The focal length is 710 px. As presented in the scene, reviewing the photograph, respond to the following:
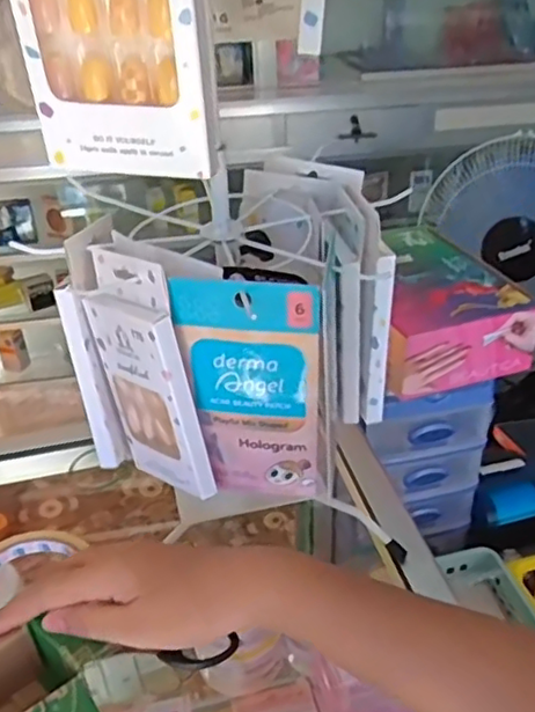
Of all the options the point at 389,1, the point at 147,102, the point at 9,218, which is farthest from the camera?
the point at 389,1

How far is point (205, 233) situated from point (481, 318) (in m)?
0.278

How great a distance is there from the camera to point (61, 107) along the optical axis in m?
0.291

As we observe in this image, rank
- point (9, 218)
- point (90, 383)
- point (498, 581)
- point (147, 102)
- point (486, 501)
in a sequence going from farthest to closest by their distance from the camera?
1. point (9, 218)
2. point (486, 501)
3. point (498, 581)
4. point (90, 383)
5. point (147, 102)

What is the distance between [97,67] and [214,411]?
19.1 cm

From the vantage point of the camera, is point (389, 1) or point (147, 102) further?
point (389, 1)

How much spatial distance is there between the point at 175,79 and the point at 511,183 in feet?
4.451

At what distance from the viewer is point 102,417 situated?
436 mm

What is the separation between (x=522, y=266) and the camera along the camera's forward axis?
1444 mm

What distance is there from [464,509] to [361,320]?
1.279 ft

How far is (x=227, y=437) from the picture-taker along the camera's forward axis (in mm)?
419

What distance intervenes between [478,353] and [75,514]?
1564mm

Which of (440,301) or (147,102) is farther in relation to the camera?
(440,301)

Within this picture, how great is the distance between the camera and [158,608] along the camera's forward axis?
1.223ft

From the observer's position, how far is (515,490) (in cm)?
78.5

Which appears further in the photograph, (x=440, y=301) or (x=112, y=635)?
(x=440, y=301)

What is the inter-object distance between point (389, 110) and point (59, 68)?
163.7 cm

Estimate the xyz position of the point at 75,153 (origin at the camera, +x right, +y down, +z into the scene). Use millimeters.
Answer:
(-77, -81, 300)

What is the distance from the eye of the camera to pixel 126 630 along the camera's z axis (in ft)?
1.216

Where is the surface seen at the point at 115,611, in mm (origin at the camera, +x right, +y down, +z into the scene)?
(-82, 139, 376)

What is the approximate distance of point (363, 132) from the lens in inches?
71.86

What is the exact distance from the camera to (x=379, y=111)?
1.797m

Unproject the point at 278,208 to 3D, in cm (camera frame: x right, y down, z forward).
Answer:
(0.8, -9.3, 46.3)
